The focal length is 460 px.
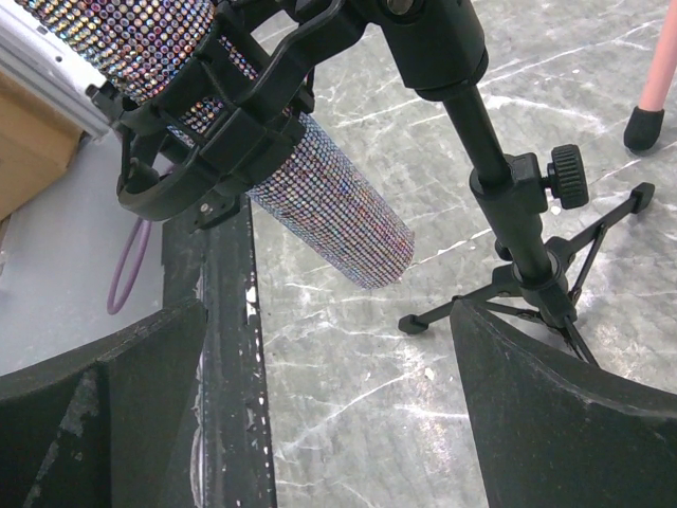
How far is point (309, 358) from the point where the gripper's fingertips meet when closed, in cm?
22.7

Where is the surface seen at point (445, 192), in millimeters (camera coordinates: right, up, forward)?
(87, 50, 371)

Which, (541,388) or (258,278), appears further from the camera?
(258,278)

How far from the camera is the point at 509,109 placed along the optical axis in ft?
1.232

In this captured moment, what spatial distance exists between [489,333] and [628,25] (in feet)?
1.201

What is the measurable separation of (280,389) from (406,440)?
11.4 cm

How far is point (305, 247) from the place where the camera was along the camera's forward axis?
0.424 metres

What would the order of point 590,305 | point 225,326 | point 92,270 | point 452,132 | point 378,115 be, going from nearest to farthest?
point 590,305
point 452,132
point 225,326
point 378,115
point 92,270

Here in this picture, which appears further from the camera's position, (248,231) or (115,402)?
(248,231)

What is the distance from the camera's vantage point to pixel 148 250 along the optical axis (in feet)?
1.807

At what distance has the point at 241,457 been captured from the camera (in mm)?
353

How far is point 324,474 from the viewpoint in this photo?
12.41 inches

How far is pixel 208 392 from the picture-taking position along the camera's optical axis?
39.9 cm

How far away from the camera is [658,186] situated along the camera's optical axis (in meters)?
0.287

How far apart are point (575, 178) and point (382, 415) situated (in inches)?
8.06

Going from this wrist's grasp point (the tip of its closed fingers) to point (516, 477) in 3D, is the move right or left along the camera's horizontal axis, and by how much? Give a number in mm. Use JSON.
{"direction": "right", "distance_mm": 41}

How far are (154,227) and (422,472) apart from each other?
43.3cm

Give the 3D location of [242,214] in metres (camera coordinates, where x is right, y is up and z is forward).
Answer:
(-0.102, 0.042, 0.492)

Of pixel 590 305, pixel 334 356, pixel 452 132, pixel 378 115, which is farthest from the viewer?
pixel 378 115

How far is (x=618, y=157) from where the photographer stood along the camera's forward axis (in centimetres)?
31.0

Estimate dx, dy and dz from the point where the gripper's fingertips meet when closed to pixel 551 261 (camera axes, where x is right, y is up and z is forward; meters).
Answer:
(0.106, 0.014, 0.069)

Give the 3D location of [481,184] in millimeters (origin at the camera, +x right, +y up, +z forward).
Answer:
(57, 28, 183)

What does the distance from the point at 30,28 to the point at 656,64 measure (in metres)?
0.520

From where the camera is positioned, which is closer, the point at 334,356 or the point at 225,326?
the point at 334,356

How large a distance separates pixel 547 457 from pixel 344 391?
0.874ft

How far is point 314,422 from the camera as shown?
33.7 centimetres

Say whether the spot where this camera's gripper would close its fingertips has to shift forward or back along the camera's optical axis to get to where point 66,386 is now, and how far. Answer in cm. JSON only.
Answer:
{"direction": "back", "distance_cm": 7.0}
